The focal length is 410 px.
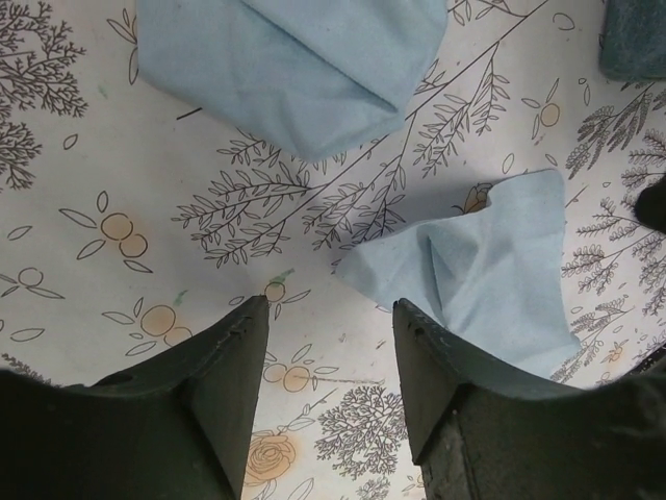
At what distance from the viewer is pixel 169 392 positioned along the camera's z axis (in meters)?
0.063

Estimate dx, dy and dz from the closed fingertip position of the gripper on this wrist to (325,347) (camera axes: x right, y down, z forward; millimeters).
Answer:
(-2, 20, 21)

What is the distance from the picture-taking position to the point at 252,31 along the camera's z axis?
0.120m

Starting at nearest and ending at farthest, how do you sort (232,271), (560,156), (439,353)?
(439,353) < (232,271) < (560,156)

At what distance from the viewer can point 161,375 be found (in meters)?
0.076

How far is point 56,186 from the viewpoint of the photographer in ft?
0.406

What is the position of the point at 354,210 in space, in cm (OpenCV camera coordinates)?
(0.8, -1.6, 15.4)

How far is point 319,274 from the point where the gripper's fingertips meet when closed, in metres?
0.015

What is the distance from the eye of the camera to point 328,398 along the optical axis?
0.589 feet

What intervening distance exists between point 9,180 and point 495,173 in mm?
170

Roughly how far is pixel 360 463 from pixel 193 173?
6.16 inches

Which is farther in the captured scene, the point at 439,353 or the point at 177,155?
the point at 177,155

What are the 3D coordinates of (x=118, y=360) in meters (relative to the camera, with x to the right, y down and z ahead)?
(-0.079, 0.039, 0.147)

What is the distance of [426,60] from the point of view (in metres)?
0.131

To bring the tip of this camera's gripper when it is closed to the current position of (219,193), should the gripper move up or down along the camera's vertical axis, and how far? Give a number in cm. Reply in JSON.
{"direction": "up", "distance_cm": 4.0}

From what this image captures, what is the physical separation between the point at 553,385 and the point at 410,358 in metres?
0.048

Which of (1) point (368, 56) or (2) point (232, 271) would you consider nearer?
(1) point (368, 56)

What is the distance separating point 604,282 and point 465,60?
137 mm

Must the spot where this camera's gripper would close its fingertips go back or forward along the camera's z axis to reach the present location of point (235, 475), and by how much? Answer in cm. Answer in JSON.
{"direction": "back", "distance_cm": 4.7}

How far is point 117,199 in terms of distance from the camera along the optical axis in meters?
0.130

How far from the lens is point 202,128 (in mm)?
130

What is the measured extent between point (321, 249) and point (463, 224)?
0.178 ft

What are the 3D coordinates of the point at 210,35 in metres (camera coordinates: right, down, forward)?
(-0.037, -0.065, 0.121)

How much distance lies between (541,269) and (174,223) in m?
0.162

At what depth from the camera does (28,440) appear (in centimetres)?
3.8

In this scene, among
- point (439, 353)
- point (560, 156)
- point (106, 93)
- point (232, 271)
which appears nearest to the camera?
point (439, 353)
